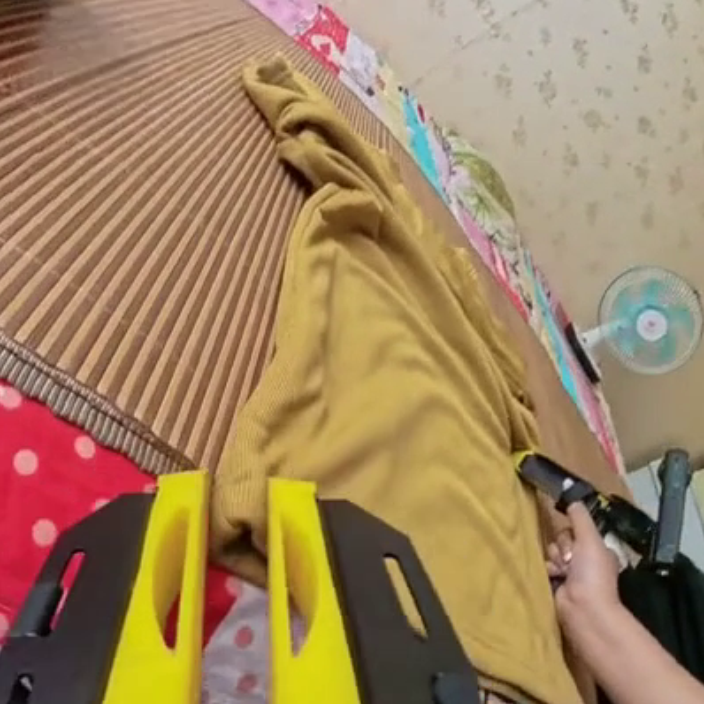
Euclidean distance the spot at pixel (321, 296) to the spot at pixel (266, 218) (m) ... 0.082
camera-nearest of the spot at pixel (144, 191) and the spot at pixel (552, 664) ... spot at pixel (144, 191)
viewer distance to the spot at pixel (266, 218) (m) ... 0.363
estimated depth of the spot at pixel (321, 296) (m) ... 0.327
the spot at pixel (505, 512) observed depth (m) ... 0.423
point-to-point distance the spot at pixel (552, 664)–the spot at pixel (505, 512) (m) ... 0.153
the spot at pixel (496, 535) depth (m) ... 0.371
